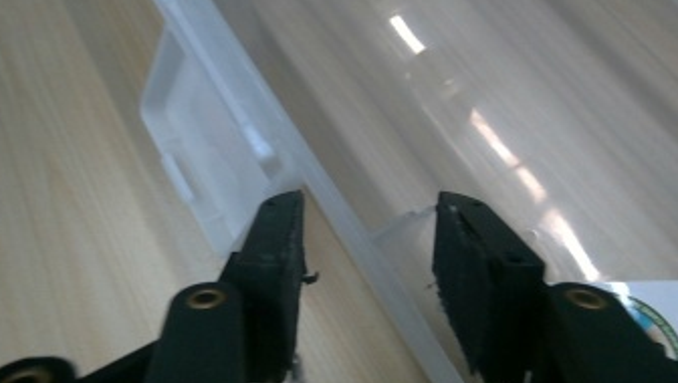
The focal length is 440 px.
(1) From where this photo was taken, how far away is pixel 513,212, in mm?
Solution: 195 millimetres or so.
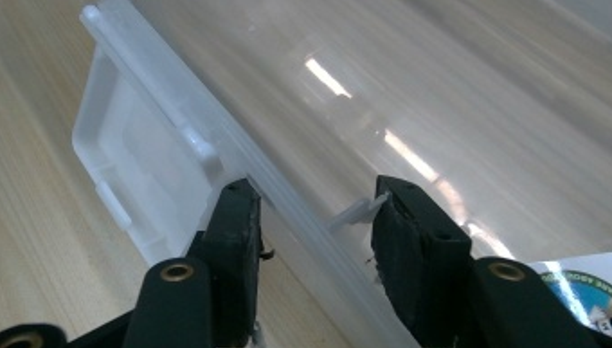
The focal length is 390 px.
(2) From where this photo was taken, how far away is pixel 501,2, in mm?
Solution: 240 millimetres or so.
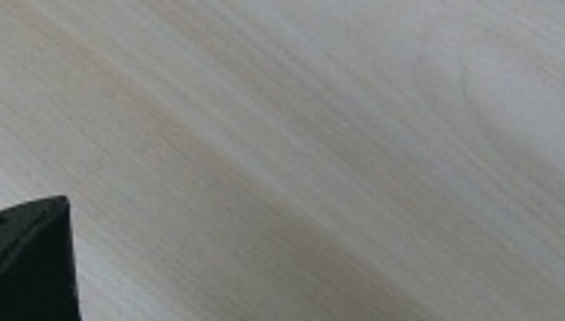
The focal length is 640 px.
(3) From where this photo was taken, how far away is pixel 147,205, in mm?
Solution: 183 millimetres or so.
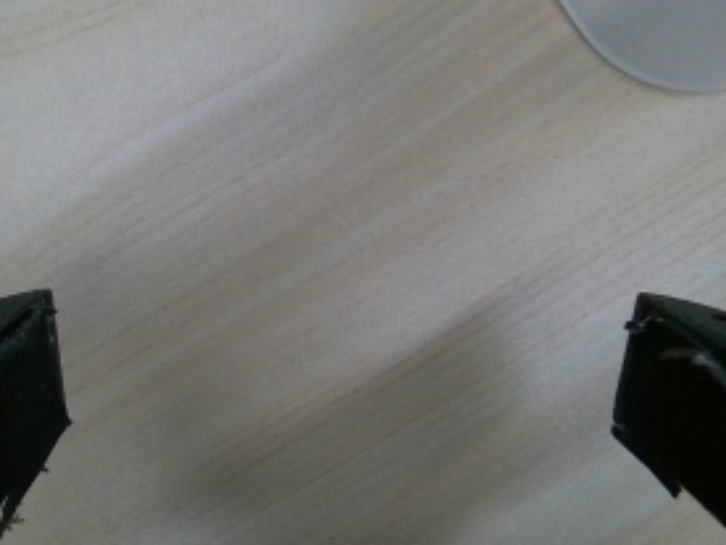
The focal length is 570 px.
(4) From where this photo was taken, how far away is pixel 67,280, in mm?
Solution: 118 millimetres or so.
